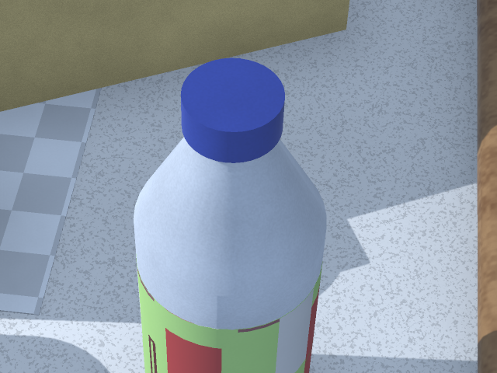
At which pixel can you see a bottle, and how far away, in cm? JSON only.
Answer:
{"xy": [229, 234], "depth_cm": 35.2}

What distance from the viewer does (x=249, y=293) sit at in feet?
1.182

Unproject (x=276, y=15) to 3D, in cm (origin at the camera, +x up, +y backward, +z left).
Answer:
(8.8, -60.4, -1.4)

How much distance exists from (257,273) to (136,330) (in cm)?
15.7

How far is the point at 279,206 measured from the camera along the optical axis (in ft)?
1.163

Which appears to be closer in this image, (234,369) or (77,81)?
(234,369)

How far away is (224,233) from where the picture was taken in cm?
35.2

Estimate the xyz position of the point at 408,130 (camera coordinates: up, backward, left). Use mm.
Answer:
(28, -584, -80)

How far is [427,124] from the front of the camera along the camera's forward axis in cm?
58.7

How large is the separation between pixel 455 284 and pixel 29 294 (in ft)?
0.617

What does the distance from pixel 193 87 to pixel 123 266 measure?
20.1 cm

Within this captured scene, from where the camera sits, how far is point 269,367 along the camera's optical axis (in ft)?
1.304

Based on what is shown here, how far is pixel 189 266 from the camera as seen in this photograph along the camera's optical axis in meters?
0.359

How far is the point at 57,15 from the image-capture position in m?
0.552

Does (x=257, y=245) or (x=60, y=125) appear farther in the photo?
(x=60, y=125)

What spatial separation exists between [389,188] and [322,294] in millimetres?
71

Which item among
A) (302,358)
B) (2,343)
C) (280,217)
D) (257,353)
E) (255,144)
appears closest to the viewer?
(255,144)

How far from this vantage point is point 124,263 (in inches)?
20.71
